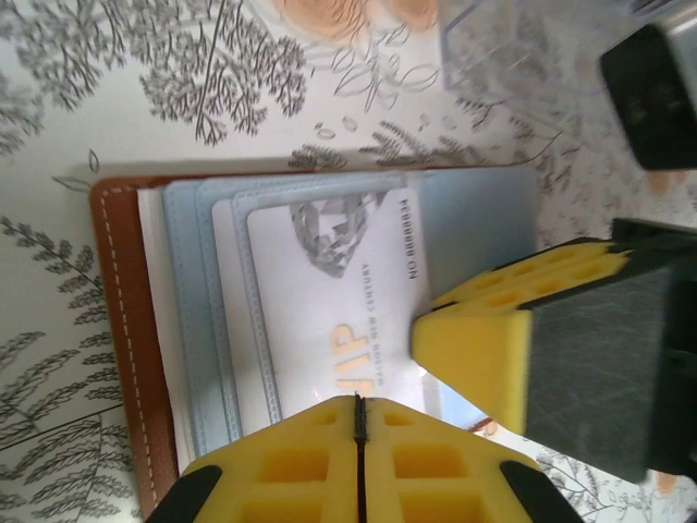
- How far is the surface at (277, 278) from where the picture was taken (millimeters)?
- Approx. 113 mm.
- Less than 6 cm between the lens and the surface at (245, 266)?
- No.
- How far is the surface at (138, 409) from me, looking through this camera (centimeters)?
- Approx. 10.2 cm.
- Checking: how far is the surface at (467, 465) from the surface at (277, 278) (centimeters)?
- Approx. 6.8 cm.
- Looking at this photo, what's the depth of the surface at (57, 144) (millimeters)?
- Approx. 94 mm.
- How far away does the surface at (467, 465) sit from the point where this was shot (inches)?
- Approx. 2.5 in.
